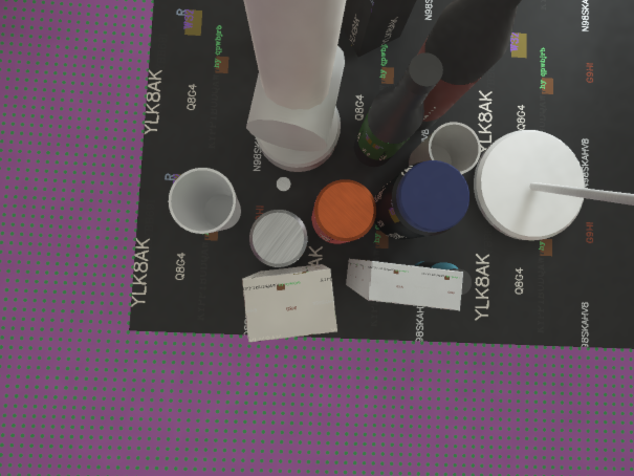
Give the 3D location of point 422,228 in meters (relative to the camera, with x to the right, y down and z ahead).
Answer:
(0.116, -0.011, 0.398)

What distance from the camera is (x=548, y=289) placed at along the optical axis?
1.790 feet

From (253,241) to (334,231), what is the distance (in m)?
0.10

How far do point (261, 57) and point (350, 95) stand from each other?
0.919 feet

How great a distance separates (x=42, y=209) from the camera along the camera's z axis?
115.4 centimetres

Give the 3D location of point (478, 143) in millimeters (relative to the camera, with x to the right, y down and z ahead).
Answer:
(206, -121, 462)

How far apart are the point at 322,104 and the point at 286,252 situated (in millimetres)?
164

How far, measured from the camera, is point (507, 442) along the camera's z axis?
118.3cm

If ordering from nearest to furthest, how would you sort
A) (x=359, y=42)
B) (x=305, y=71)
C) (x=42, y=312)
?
(x=305, y=71) → (x=359, y=42) → (x=42, y=312)

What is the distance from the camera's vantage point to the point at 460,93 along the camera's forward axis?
1.395 feet

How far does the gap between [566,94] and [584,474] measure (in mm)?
1266

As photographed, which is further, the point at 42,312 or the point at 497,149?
the point at 42,312

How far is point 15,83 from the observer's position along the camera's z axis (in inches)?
45.95

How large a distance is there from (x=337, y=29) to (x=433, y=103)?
22.4cm

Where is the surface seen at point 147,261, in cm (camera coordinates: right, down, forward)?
(-24.4, 3.4, 52.3)

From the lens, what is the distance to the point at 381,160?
509mm

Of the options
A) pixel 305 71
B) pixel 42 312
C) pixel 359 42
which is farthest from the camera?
pixel 42 312

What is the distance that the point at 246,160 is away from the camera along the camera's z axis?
535 mm

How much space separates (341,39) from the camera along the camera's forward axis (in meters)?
0.55

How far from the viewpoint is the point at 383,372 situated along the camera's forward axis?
3.859 ft

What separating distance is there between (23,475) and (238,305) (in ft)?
3.81
